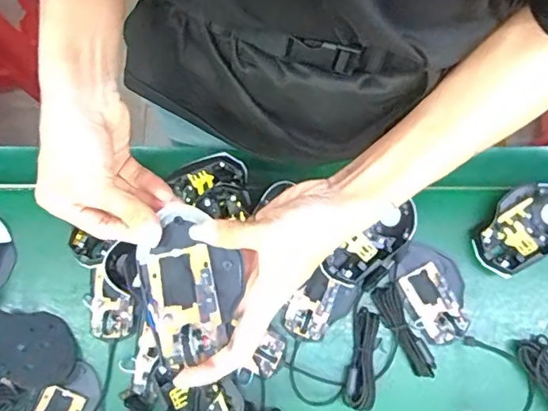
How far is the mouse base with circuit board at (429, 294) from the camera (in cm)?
57.0
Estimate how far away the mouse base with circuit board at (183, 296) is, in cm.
36.4
